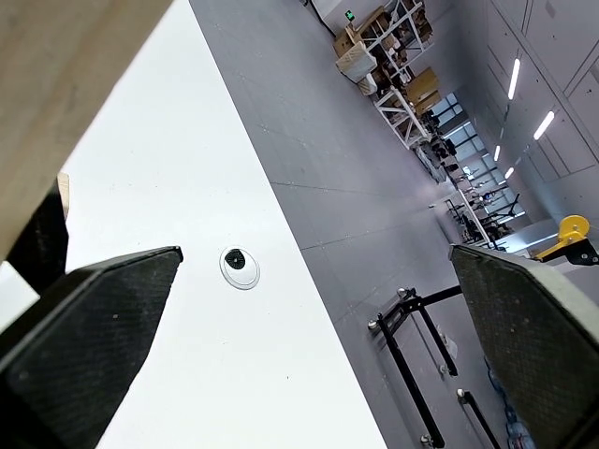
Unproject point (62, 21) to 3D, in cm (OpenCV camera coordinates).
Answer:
(-6.6, -5.8, 7.3)

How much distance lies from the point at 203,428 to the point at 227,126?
40.9 cm

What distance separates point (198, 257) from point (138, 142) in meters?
0.146

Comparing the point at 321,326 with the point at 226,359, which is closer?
the point at 226,359

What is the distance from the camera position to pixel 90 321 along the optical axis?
0.198 ft

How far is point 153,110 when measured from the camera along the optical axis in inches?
13.97

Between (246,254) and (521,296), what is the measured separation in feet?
1.069

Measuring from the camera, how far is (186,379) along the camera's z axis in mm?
243

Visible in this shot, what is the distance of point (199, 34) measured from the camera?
0.525 metres

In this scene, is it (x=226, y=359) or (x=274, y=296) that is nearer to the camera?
(x=226, y=359)

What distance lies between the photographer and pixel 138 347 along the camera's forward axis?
0.078 m

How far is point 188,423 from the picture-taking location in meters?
0.229

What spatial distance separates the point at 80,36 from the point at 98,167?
237mm

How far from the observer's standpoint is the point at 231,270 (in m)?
0.335

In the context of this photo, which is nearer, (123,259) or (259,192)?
(123,259)

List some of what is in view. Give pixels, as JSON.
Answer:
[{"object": "hall floor", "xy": [309, 141]}]

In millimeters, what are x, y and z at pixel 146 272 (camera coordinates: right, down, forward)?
(-45, 10, 78)

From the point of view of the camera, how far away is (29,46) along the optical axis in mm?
73
